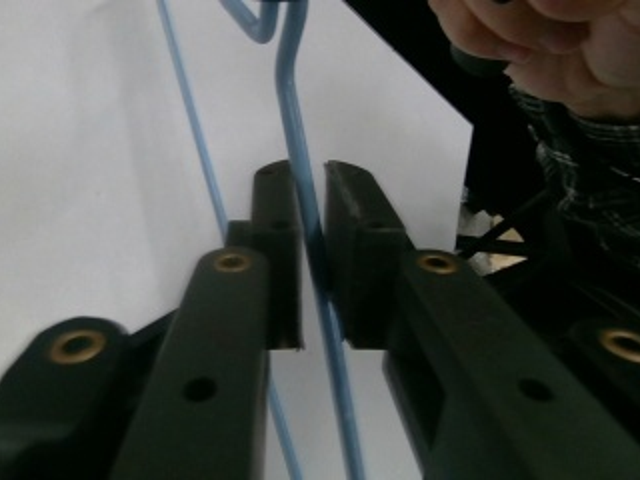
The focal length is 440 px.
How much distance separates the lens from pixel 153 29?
0.869 ft

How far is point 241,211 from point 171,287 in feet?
0.214

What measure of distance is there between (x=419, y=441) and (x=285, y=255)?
0.133 ft

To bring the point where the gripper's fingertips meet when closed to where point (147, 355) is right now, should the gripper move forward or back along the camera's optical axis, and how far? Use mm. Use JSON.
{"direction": "back", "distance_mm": 41}

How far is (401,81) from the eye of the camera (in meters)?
0.443

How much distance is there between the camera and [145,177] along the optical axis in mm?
217

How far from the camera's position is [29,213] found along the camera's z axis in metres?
0.174

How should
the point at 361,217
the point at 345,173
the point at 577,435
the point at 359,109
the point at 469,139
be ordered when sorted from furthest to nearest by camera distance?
the point at 469,139, the point at 359,109, the point at 345,173, the point at 361,217, the point at 577,435

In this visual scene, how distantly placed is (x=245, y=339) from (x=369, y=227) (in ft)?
0.117

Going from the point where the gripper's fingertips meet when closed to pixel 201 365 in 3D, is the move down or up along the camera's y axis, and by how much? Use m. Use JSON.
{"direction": "down", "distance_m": 0.021}

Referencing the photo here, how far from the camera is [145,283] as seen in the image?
0.193 metres

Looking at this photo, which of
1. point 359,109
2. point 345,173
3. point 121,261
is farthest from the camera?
point 359,109

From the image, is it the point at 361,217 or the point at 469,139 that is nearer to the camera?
the point at 361,217

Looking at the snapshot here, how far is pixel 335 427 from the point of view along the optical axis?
0.734 feet

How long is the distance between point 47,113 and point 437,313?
0.692 feet

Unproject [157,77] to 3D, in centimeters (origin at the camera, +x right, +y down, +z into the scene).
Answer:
(-9.7, -9.7, 25.0)

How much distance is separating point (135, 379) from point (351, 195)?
0.057m

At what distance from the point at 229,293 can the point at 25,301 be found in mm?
135

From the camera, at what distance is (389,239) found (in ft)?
0.277

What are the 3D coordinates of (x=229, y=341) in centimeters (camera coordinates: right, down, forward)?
(-1.3, 1.4, 5.9)

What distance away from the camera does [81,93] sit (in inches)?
8.42

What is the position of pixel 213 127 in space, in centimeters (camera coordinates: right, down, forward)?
(-6.6, -6.9, 26.1)

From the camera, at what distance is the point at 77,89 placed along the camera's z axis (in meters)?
0.213

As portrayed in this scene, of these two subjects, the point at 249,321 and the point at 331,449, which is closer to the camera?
the point at 249,321

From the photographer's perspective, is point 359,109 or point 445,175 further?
point 445,175

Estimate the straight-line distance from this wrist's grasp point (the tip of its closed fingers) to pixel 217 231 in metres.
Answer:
0.133

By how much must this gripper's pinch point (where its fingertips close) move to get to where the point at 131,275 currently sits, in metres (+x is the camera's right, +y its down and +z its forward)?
(-0.082, 0.020, 0.083)
